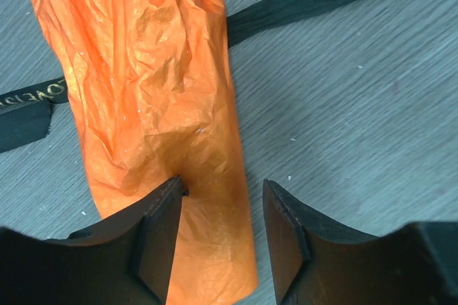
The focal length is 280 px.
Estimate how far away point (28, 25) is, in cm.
19.4
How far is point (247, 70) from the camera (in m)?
0.170
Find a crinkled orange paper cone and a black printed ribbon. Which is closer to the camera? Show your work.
Crinkled orange paper cone: pixel (154, 108), depth ~ 12.9 cm
Black printed ribbon: pixel (7, 117), depth ~ 19.3 cm
Comparison: 12.9 < 19.3
Closer: crinkled orange paper cone
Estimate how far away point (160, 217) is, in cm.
10.0
